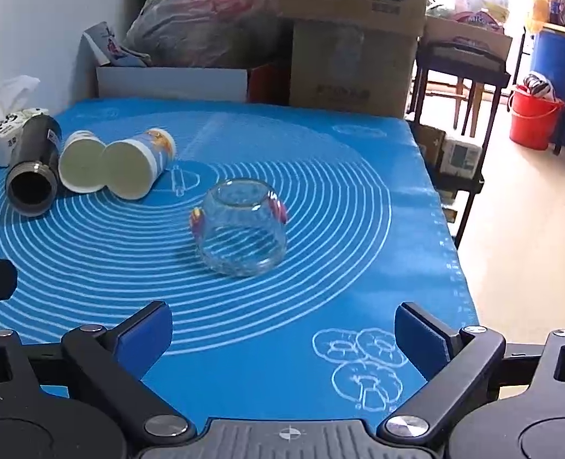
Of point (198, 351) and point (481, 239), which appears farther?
point (481, 239)

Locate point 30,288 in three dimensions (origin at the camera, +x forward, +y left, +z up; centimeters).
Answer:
(31.9, 23.0, -5.6)

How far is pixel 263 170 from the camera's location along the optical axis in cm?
53.5

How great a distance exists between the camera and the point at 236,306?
0.323 m

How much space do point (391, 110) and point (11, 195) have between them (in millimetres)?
701

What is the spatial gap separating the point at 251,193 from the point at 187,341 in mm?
142

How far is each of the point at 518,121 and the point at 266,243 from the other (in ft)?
7.320

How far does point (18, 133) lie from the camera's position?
532 mm

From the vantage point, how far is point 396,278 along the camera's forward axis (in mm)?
358

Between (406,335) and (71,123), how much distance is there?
2.424 feet

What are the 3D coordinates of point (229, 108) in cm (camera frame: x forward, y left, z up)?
(75.5, 10.3, 23.1)

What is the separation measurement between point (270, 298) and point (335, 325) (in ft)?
0.192

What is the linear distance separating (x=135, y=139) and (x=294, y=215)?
0.662 feet

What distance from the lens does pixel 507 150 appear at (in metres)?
1.994

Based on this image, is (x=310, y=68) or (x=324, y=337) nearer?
(x=324, y=337)

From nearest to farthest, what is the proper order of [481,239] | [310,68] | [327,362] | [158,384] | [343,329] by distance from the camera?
1. [158,384]
2. [327,362]
3. [343,329]
4. [310,68]
5. [481,239]

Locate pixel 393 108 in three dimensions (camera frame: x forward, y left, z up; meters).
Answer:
(0.790, -0.228, 0.247)

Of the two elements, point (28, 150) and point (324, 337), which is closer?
point (324, 337)

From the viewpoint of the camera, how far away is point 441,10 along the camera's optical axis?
762 millimetres

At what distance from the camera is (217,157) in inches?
22.24

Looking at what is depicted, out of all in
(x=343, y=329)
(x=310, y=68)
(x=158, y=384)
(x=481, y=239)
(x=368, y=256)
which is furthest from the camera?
(x=481, y=239)

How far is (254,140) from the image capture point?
24.38 inches

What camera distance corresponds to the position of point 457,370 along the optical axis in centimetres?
7.5
